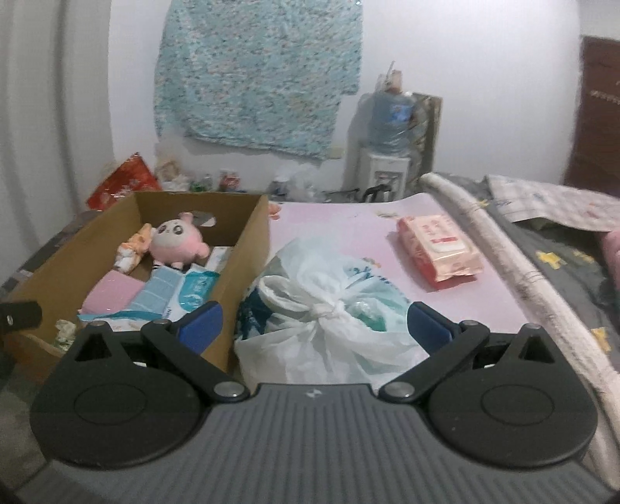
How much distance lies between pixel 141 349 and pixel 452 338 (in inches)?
4.02

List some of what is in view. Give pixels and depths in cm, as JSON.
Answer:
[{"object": "box", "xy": [248, 248], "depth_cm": 38.9}, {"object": "mat", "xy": [341, 221], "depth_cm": 73.8}, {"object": "red wipes pack", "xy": [439, 248], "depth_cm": 53.1}, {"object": "tied white plastic bag", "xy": [329, 314], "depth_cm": 29.7}]

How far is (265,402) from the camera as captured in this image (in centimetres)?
5.2

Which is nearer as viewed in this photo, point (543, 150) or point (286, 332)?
point (286, 332)

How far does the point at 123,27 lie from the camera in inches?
39.57

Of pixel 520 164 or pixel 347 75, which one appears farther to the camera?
pixel 520 164

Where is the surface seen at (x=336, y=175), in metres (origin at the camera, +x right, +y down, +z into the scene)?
(0.159, -0.447, 2.038)

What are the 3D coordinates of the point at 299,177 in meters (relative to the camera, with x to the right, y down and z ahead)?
(-0.101, -0.421, 1.984)

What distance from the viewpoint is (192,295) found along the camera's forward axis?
365 mm

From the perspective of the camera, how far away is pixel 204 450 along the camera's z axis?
37 mm

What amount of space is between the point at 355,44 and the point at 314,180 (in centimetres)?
101.1

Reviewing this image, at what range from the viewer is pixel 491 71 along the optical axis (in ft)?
5.330

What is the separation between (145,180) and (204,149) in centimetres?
56.5

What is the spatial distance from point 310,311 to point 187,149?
1884mm

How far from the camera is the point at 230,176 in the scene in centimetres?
196.0

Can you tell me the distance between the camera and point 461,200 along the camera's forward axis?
0.723 metres

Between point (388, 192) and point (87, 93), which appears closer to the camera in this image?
point (87, 93)

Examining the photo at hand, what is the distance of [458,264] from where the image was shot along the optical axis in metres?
0.505
